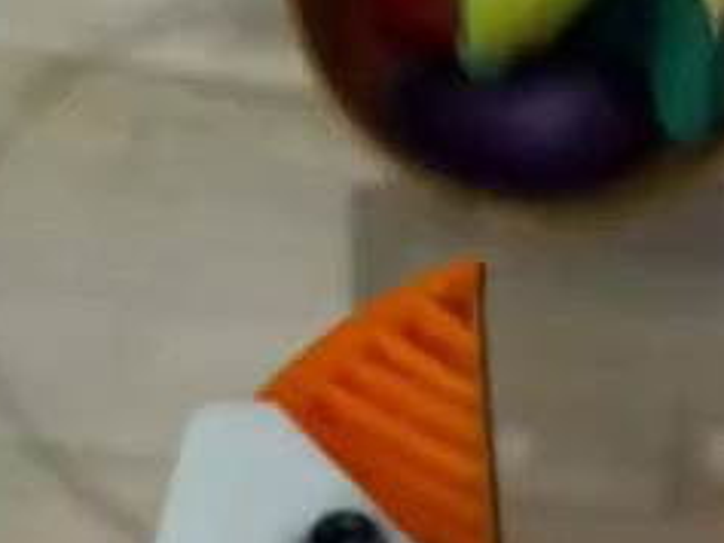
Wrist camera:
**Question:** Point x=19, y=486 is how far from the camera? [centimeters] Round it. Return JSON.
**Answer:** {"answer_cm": 42}

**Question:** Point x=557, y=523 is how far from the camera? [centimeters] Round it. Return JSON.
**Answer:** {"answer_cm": 40}

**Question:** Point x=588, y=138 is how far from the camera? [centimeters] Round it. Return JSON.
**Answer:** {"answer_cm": 32}

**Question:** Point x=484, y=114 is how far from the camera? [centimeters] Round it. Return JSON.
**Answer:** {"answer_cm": 33}

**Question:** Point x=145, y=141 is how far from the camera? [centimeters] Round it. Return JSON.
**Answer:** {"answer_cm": 42}

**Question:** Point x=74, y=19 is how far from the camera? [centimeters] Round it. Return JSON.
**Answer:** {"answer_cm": 42}

